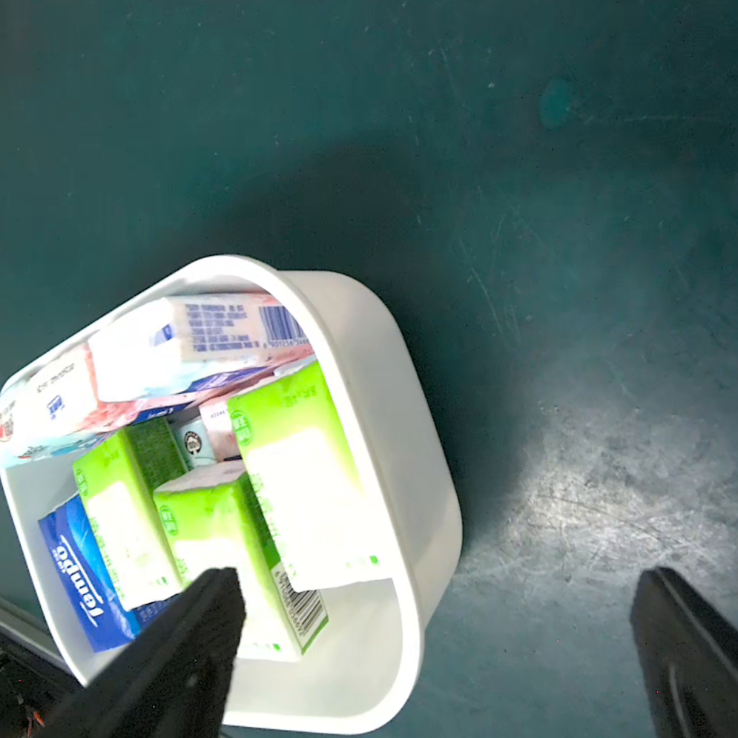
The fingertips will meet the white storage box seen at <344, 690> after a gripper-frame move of 3.2cm left, 10.9cm down and 4.7cm forward.
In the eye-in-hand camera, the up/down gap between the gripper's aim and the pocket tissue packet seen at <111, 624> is 15.4cm down.
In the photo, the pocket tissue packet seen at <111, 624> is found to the left of the gripper.
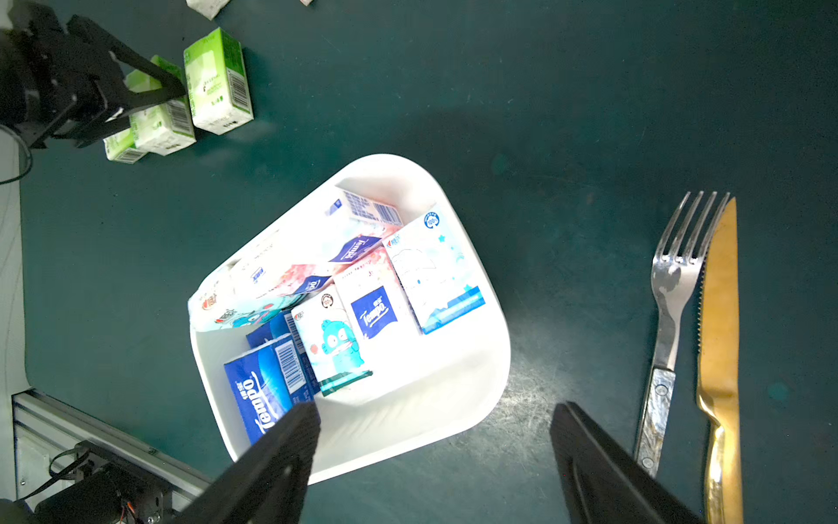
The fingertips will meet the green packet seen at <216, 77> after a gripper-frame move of 20.2cm left, 10.7cm up and 25.6cm forward.
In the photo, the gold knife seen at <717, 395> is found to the right of the gripper.
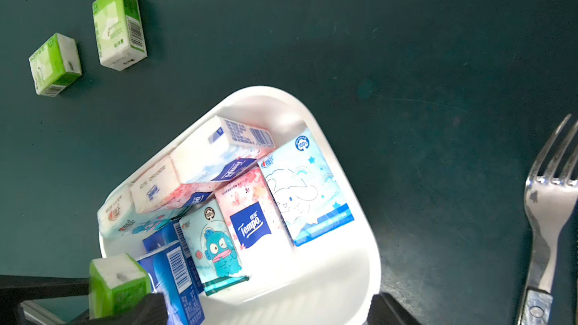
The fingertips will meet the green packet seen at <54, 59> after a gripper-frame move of 28.6cm left, 5.1cm up and 31.7cm forward.
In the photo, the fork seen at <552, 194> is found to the right of the gripper.
